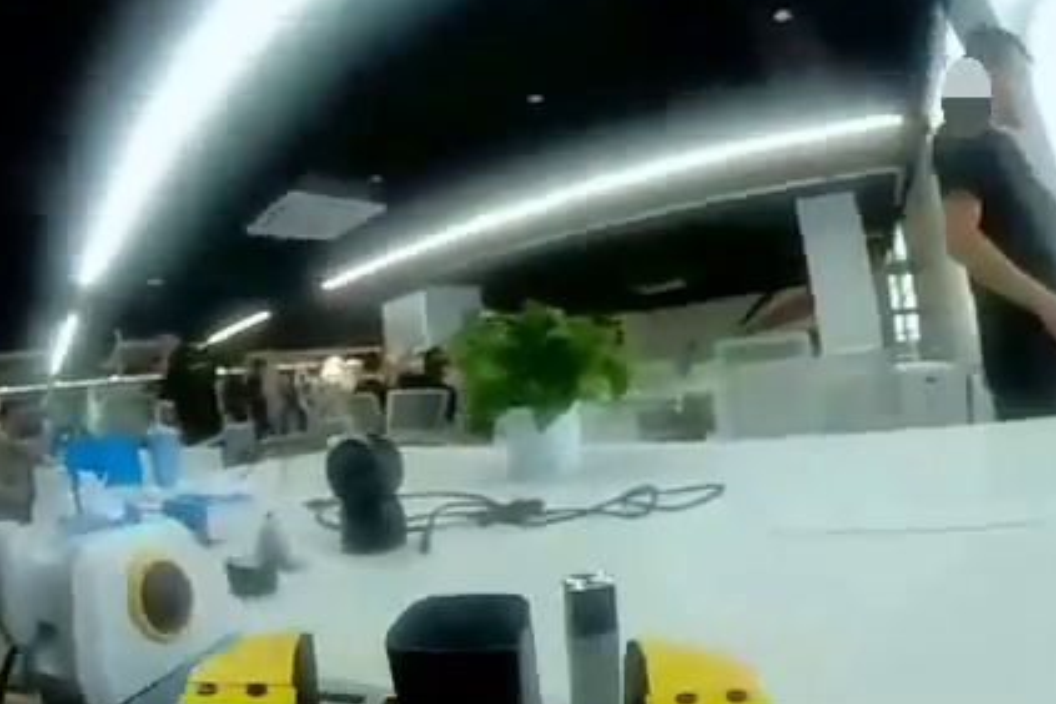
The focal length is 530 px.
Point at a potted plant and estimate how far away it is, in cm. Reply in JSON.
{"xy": [537, 375], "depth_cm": 87.0}
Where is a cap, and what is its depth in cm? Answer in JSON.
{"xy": [468, 695], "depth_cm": 8.5}
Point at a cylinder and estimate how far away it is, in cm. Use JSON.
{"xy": [592, 647], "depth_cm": 22.6}
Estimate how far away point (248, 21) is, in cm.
177.0
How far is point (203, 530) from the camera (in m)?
0.631
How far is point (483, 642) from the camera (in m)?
0.087
